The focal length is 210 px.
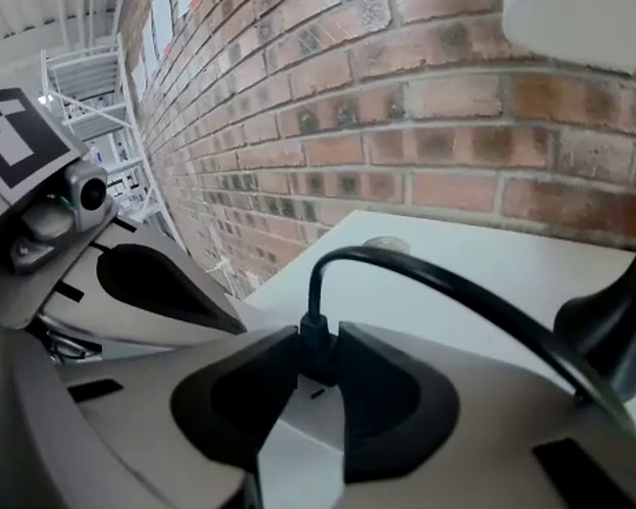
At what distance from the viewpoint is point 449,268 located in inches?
7.50

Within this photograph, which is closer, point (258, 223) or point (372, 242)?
point (372, 242)

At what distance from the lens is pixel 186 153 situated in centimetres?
67.9

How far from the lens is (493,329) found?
5.06 inches

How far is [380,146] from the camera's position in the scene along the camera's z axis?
0.26m

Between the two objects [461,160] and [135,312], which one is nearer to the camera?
[135,312]

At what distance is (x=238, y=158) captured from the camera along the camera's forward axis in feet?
1.56

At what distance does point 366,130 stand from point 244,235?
0.54 metres

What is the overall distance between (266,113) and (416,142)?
29.2 cm

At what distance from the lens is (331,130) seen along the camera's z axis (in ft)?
0.94

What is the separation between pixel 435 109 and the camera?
7.33 inches

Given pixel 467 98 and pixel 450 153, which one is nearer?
pixel 467 98

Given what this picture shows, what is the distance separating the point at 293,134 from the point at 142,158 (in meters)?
1.49

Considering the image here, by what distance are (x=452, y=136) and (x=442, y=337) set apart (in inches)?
8.55

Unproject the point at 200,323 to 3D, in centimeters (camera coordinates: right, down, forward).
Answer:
(-6.2, 3.9, 10.3)

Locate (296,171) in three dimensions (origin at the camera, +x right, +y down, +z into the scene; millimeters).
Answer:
(-42, -161, 379)

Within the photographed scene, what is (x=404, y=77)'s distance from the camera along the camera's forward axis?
183mm

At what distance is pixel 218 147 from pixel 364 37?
0.49m

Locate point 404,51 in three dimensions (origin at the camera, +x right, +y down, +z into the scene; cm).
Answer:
(10.4, -23.3, 16.2)

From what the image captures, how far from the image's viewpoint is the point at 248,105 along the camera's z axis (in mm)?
355

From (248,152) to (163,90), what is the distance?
0.65 metres

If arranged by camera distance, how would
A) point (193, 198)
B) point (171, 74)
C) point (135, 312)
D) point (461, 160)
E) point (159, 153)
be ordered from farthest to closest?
point (159, 153), point (193, 198), point (171, 74), point (461, 160), point (135, 312)

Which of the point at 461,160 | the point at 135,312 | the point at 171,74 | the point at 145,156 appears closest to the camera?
the point at 135,312
